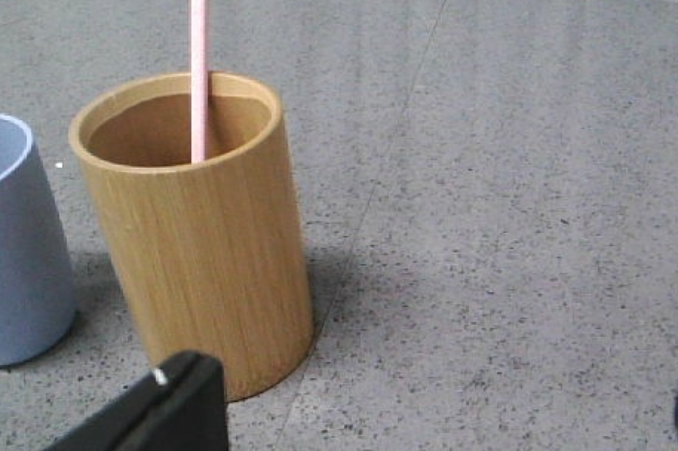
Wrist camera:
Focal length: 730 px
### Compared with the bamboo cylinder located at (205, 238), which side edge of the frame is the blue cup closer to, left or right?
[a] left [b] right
[a]

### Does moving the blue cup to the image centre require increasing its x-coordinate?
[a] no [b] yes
[b]

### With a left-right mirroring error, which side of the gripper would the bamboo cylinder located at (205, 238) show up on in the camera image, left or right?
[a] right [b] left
[a]

